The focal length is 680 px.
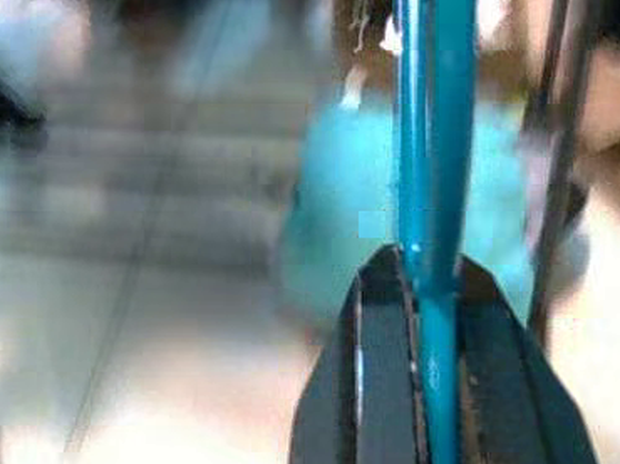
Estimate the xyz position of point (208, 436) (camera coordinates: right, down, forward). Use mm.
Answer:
(-133, 268, 929)

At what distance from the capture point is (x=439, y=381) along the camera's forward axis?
74 millimetres

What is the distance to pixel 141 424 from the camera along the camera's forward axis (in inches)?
37.36

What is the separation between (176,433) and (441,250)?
36.38 inches

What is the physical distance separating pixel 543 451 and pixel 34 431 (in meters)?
1.005

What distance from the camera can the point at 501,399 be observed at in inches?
2.91

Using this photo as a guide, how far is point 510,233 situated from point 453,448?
0.754 metres

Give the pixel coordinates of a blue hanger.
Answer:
[429, 34]

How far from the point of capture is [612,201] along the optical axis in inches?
41.74

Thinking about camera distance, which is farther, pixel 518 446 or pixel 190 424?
pixel 190 424

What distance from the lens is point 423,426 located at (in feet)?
0.231

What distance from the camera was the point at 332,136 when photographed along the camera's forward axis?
85.6 cm

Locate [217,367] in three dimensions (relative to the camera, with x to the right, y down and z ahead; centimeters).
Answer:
(-13.0, 18.8, 97.7)

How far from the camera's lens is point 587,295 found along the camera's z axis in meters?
0.973

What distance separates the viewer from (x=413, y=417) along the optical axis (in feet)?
0.232

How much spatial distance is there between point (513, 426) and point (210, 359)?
94.0 cm

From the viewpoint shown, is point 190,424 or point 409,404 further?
point 190,424
